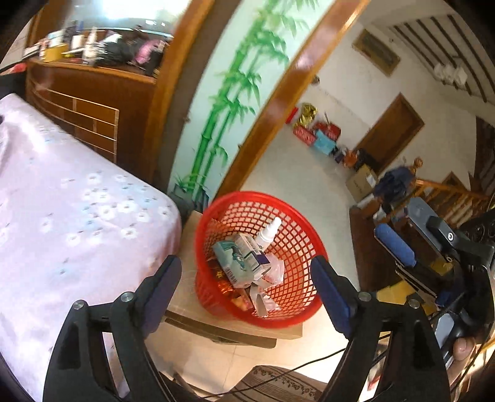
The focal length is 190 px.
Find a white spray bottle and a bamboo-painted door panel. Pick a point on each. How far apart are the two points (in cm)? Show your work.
White spray bottle: at (270, 233), depth ≈ 32.5 cm
Bamboo-painted door panel: at (229, 102), depth ≈ 46.5 cm
Offset in the image plane ≈ 34.1 cm
Depth offset = 46.5 − 32.5 = 14.0 cm
Distance = √(offset in the image plane² + depth offset²) = √(34.1² + 14.0²) = 36.9 cm
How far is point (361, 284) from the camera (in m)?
1.468
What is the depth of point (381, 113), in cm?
287.7
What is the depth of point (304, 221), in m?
0.317
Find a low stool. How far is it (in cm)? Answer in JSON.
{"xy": [189, 229], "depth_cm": 39.8}
